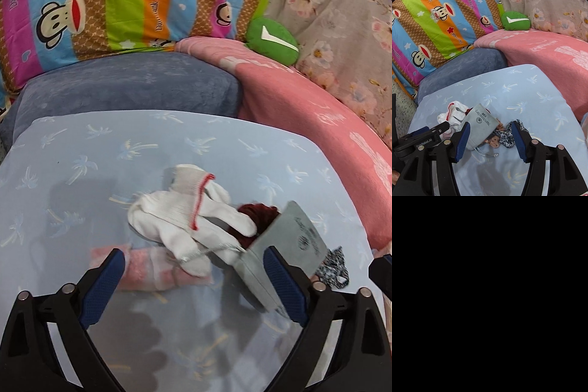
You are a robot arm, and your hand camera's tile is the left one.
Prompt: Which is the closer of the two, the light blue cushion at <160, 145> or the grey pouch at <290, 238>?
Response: Looks like the grey pouch.

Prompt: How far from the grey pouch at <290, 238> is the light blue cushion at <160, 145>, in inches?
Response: The distance is about 8.0 in.

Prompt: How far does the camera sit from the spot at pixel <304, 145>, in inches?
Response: About 13.7 in from the camera.

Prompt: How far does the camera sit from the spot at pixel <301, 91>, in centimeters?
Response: I'd say 47.8 cm.

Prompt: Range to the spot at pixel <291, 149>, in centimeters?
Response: Close to 32.1 cm.

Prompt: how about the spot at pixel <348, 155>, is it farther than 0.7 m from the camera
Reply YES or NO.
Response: NO.

